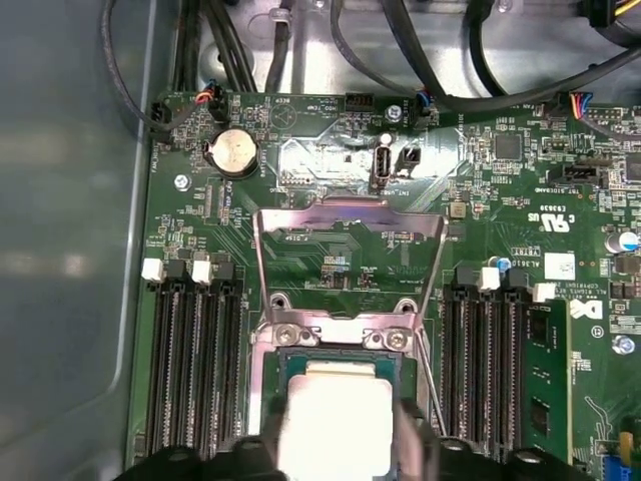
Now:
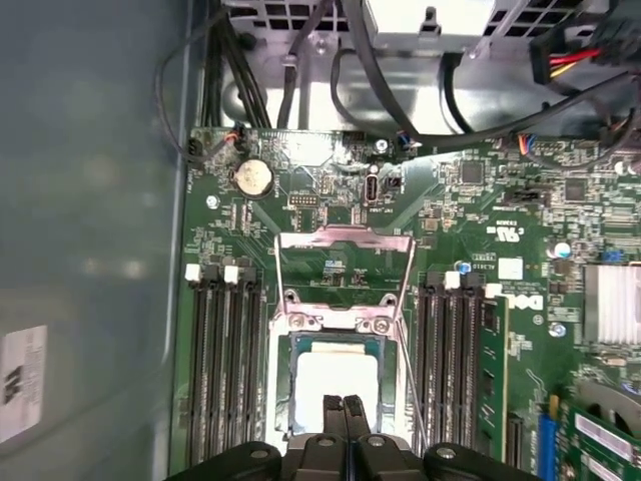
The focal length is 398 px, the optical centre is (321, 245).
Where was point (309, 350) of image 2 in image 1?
[303, 371]
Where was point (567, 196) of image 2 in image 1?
[628, 175]
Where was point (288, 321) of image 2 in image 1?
[276, 333]
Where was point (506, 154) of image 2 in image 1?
[550, 124]
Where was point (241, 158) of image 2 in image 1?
[219, 129]
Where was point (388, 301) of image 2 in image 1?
[404, 307]
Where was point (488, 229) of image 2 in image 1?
[530, 217]
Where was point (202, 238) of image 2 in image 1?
[169, 229]
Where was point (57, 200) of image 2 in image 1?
out of view
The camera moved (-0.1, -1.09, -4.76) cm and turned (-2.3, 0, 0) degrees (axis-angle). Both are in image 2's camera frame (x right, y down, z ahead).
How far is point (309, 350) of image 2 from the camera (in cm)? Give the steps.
Match in image 1: (303, 371)
Lens distortion: small
Without the rotation = (303, 371) rotated by (2.3, 0, 0) degrees = (303, 354)
Disparity in x = 303 - 309 = -6 px, too small to triangulate
Depth by eye ≈ 21.4 cm
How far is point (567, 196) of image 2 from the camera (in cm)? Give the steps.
Match in image 1: (628, 175)
Lens distortion: small
Without the rotation = (628, 175) rotated by (2.3, 0, 0) degrees = (630, 158)
Disparity in x = 630 - 567 = 63 px
Pixels from centre = 630 - 321 = 309 px
Depth = (focal length * move right - pixels from centre * move ahead) / disparity = (398 * (-0.1) - 309 * (-4.76)) / 63 = (-39.8 - (-1470.84)) / 63 = 1431.04 / 63 = 22.7 cm
